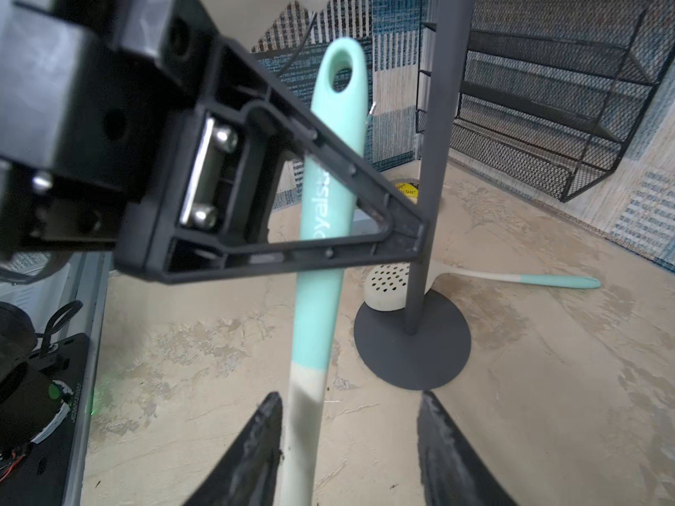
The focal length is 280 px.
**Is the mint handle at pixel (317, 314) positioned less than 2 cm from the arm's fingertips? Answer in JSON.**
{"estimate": false}

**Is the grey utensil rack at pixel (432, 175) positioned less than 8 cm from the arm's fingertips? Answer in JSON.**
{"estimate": false}

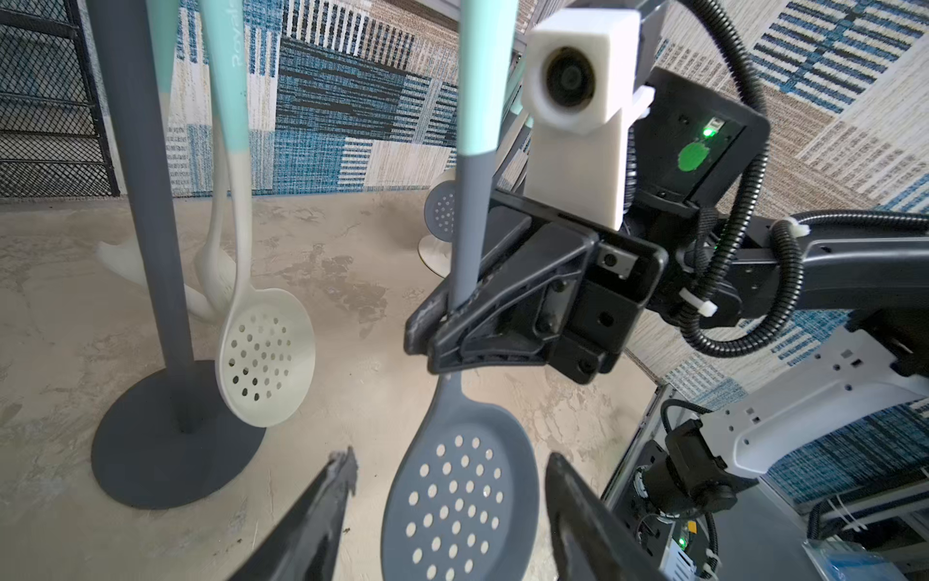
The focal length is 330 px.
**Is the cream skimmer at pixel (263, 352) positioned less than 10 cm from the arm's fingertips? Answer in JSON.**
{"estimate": false}

